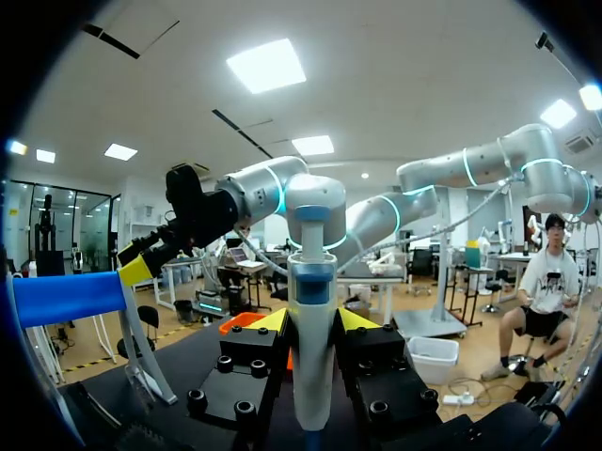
Query: The surface at [264, 69] vs the surface at [441, 274], which is nearer the lens?
Result: The surface at [264, 69]
Query: please estimate depth for the surface at [196, 301]
Result: About 2.56 m
Query: how far is it the surface at [419, 327] to the surface at [196, 301]
Result: About 3.04 m
Query: What's the extra depth of the surface at [365, 163] beyond the surface at [439, 326]?
Result: About 1.87 m
Query: What's the depth of the surface at [419, 327] in this frame?
Result: About 1.79 m
Query: What's the camera's distance to the surface at [164, 160]?
Result: About 2.85 m
